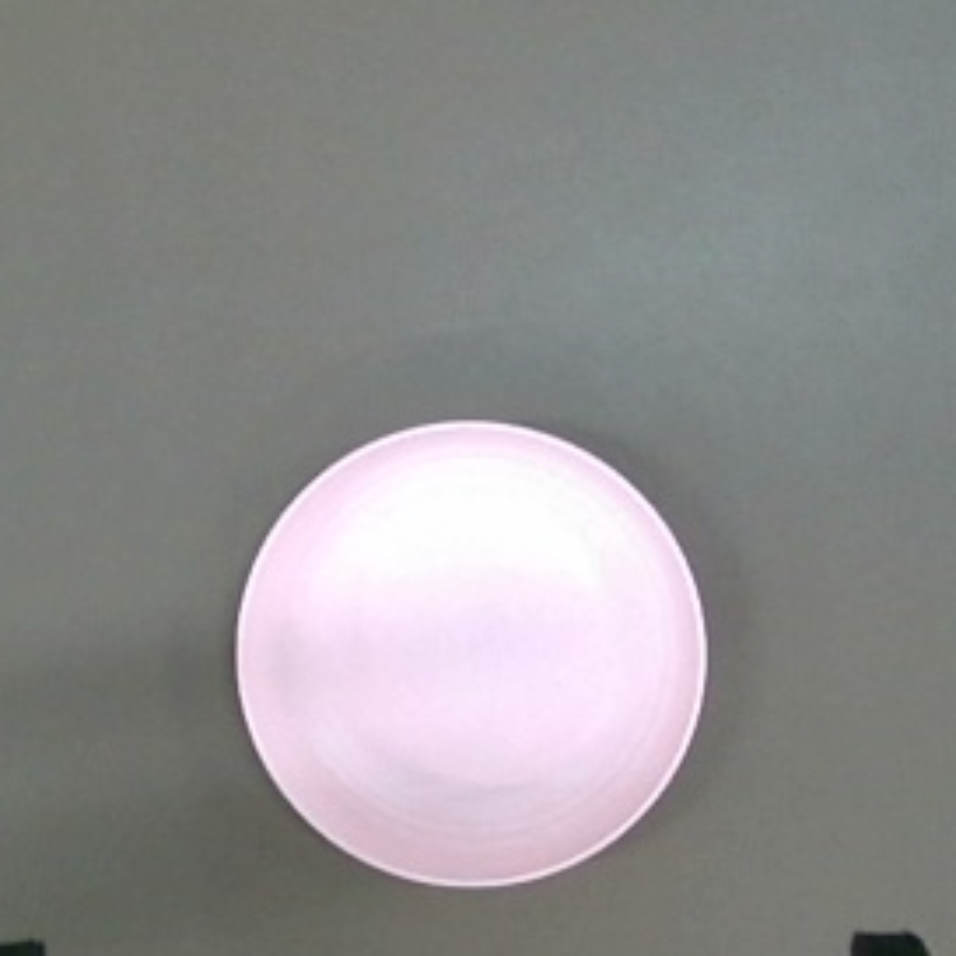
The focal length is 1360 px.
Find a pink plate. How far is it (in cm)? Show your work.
Location: (474, 621)
Edge pixels: (239, 653), (705, 653)
Size in pixels = 705 - 239 = 466 px
True size: about 19.7 cm
Depth = focal length * true size / size in pixels = 1360 * 19.7 / 466 = 57.5 cm
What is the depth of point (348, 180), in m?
0.59
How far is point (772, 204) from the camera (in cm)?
58.5
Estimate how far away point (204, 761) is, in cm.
59.8
